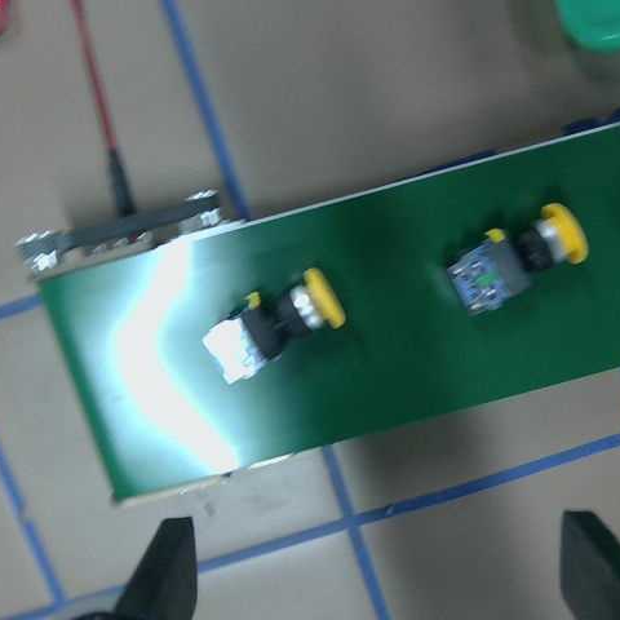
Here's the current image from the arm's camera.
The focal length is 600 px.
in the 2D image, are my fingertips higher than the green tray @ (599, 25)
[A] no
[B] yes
A
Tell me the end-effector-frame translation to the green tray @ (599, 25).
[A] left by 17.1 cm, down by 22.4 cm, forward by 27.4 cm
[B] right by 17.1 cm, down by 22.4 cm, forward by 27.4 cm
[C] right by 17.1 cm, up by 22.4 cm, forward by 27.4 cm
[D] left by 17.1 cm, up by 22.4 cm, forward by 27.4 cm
C
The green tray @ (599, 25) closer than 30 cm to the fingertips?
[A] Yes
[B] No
B
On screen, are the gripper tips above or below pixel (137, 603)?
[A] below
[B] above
B
